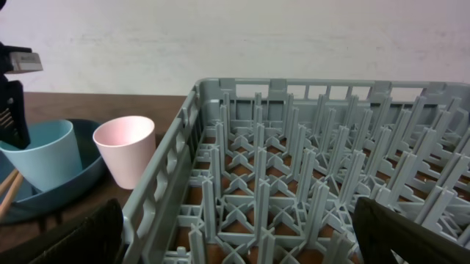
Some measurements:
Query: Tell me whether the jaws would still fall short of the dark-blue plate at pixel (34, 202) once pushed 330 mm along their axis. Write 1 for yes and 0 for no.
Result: 0
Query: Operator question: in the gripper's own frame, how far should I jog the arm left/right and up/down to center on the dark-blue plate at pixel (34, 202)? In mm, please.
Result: left 221; down 111
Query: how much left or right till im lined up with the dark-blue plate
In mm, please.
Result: left 221
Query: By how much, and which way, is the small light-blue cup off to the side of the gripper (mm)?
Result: left 222
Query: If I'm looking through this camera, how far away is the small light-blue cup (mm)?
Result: 282
